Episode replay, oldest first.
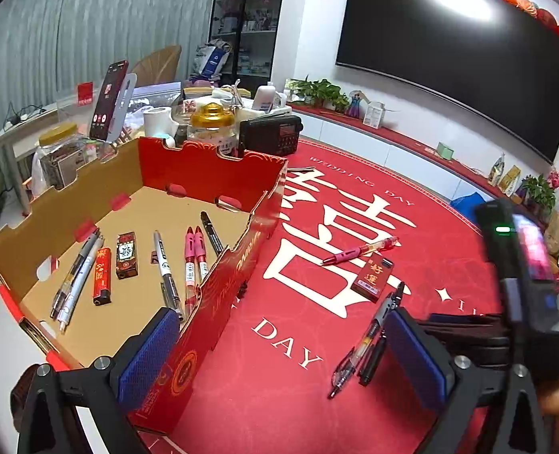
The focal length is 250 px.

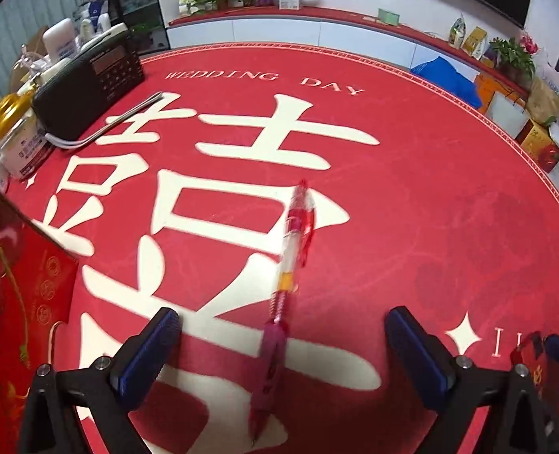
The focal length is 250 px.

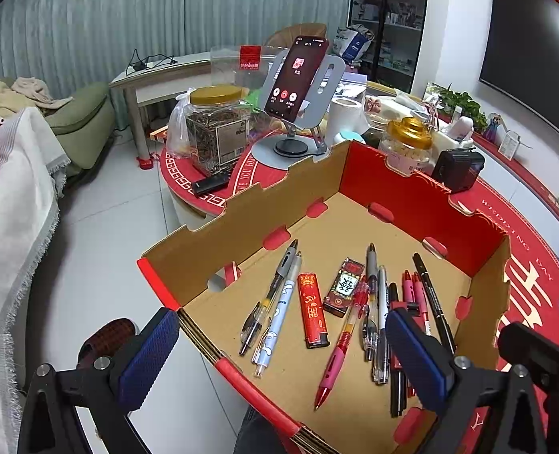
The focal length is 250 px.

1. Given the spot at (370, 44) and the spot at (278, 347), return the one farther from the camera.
spot at (370, 44)
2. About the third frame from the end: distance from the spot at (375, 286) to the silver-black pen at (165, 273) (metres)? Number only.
0.221
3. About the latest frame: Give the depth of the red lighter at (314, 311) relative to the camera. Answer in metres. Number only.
0.214
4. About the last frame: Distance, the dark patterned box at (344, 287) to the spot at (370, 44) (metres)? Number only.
2.430
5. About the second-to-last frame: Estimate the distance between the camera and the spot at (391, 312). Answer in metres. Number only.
0.103
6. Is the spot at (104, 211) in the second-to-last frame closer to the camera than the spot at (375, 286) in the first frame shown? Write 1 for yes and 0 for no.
1
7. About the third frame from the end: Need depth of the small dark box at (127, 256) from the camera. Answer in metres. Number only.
0.231
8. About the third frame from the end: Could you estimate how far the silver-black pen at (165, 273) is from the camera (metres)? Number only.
0.226
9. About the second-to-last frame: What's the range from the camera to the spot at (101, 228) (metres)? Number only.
0.141
